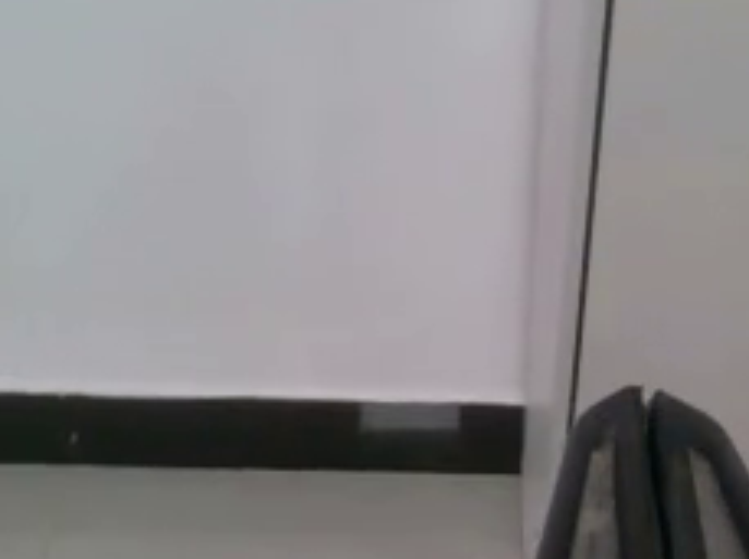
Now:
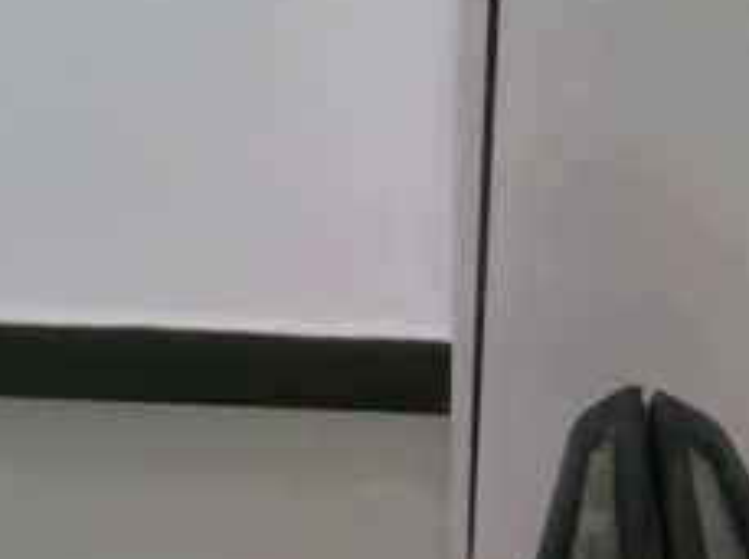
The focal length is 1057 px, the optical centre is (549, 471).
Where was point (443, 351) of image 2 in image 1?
[515, 414]
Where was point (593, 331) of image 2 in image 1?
[673, 343]
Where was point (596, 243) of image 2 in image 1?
[677, 268]
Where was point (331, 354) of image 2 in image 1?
[414, 417]
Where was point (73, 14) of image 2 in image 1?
[219, 131]
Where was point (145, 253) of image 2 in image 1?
[259, 331]
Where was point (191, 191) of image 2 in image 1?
[303, 276]
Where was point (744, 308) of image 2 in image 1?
out of view
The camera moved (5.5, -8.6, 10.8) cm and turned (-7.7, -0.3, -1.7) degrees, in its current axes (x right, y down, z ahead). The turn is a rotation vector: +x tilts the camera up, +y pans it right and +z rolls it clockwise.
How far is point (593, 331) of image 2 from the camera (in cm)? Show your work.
Same point in image 1: (673, 343)
Lens distortion: small
Without the rotation = (673, 343) rotated by (7.7, 0.3, 1.7) degrees = (688, 199)
Disparity in y = 199 − 331 = -132 px
Pixels from centre = 199 − 471 = -272 px
Depth = (focal length × move down − pixels from centre × move ahead) ÷ disparity = (1057 × (-8.6) − (-272) × 10.8) ÷ (-132) = (-9090.2 − (-2937.6)) ÷ (-132) = -6152.6 ÷ (-132) = 46.6 cm
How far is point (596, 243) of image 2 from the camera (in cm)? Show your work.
Same point in image 1: (677, 268)
Lens distortion: small
Without the rotation = (677, 268) rotated by (7.7, 0.3, 1.7) degrees = (696, 120)
Disparity in y = 120 − 243 = -123 px
Pixels from centre = 120 − 471 = -351 px
Depth = (focal length × move down − pixels from centre × move ahead) ÷ disparity = (1057 × (-8.6) − (-351) × 10.8) ÷ (-123) = (-9090.2 − (-3790.8)) ÷ (-123) = -5299.4 ÷ (-123) = 43.1 cm
